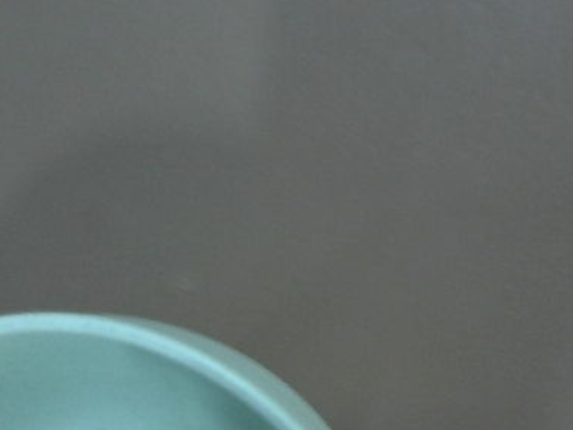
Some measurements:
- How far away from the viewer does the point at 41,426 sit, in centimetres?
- The camera is 18.5 centimetres from the point at 41,426.
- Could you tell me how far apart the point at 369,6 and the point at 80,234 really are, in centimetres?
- About 9.8 centimetres.
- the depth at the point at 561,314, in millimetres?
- Its depth is about 176 millimetres.
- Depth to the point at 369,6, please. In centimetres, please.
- Close to 17.8 centimetres.
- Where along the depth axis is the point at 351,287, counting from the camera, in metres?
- 0.184 metres from the camera.
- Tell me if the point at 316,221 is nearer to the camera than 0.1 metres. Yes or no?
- No
